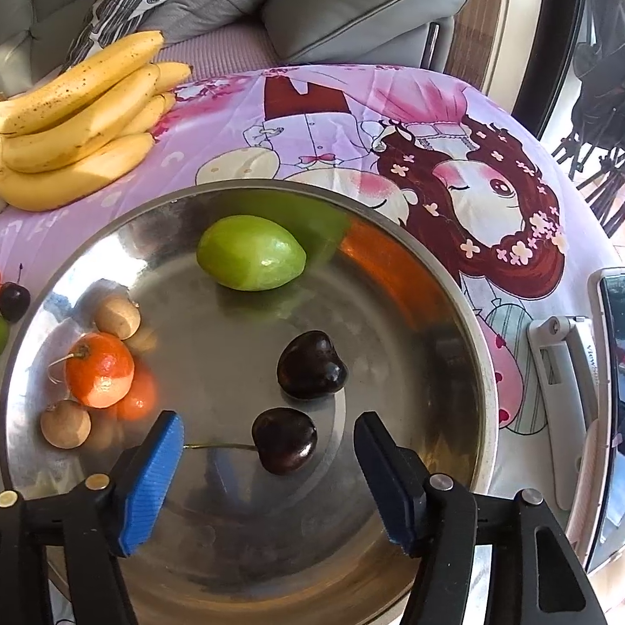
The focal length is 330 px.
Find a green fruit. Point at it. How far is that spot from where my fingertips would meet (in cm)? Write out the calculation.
Where the fingertips would meet: pixel (268, 420), depth ≈ 12.9 cm
Green fruit: pixel (248, 253), depth ≈ 15.4 cm
Forward = object depth - fingertip depth = 15.4 - 12.9 = 2.5 cm
Right of the fingertips ≈ -0.9 cm
Down from the fingertips ≈ -7.2 cm
Straight-line distance = sqrt(forward^2 + right^2 + down^2) = sqrt(2.5^2 + (-0.9)^2 + (-7.2)^2) = 7.7 cm
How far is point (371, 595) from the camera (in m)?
0.093
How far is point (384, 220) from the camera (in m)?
0.151
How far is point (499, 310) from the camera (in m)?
0.153
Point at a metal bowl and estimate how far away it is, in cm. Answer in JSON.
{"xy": [251, 558], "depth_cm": 12.1}
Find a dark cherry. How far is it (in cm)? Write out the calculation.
Location: (284, 434)
Opposite edges: (256, 449), (316, 428)
Span in the image = sqrt((316 - 256)^2 + (449 - 428)^2) = 64 px
Actual span ≈ 2.5 cm
Depth = focal length * actual span / span in the image = 330 * 2.5 / 64 = 12.9 cm
